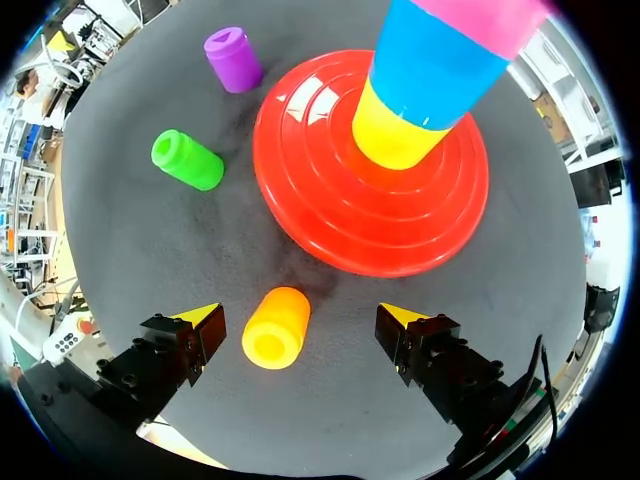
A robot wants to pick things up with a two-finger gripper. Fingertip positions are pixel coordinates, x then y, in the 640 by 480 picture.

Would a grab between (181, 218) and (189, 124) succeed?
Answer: Yes

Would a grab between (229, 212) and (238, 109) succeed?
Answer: No

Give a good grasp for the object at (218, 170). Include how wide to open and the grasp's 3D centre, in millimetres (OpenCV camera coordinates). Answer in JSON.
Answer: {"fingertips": [[177, 196], [213, 134]], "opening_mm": 47, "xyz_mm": [-73, -45, 118]}

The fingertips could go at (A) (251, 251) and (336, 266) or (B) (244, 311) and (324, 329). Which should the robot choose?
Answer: B

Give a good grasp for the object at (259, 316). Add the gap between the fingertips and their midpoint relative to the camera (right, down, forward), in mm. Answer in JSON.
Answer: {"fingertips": [[242, 298], [321, 339]], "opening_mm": 50, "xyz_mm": [-14, 47, 109]}

